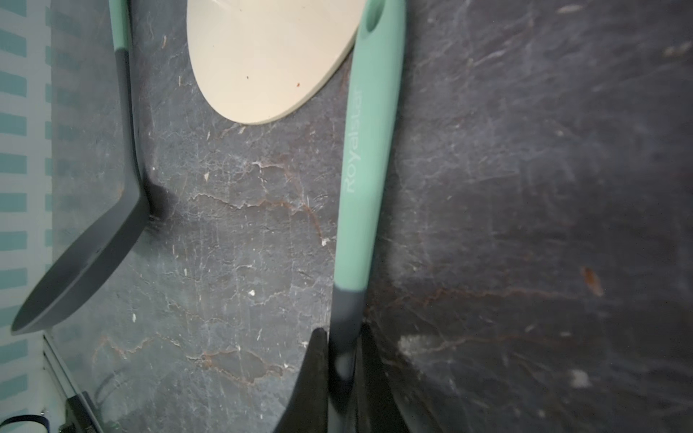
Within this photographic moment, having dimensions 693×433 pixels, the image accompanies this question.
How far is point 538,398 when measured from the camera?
7.0 cm

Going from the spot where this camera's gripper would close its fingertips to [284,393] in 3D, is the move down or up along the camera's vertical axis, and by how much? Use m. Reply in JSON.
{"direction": "down", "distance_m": 0.036}

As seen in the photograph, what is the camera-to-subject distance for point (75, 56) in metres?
0.297

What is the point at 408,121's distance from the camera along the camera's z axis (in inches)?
3.44

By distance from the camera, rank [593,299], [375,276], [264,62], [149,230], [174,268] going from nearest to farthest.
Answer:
[593,299], [375,276], [264,62], [174,268], [149,230]

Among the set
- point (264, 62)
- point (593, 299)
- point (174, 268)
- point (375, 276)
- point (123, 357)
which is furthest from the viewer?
point (123, 357)

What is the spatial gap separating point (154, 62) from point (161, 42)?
0.016 meters

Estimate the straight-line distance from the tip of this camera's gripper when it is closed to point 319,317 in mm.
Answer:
19

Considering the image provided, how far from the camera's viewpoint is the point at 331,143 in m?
0.105

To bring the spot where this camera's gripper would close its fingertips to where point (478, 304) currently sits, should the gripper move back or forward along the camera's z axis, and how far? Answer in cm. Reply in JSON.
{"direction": "back", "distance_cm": 1.8}

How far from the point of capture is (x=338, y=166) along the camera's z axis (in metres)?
0.103

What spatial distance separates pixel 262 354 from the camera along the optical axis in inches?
5.14

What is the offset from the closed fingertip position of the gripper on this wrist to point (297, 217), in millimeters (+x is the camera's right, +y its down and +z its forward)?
(-22, -47, 20)

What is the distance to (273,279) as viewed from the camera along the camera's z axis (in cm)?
12.5

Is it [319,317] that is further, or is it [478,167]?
[319,317]

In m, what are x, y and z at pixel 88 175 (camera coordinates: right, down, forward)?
(-0.293, -0.036, 0.280)

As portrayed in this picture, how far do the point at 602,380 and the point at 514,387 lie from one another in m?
0.020

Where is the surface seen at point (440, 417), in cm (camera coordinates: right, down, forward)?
(3.4, 6.7, 8.3)

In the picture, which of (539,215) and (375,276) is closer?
(539,215)

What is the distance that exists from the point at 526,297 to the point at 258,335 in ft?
0.403

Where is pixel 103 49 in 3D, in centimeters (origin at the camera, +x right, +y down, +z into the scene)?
(-24.2, -15.2, 24.6)

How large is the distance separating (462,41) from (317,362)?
0.105 metres

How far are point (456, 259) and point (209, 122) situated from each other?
154mm

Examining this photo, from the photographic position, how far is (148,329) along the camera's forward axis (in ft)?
0.671

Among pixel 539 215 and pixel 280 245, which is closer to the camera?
pixel 539 215

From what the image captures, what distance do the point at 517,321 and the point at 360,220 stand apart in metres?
0.055

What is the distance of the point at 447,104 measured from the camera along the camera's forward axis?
0.081 m
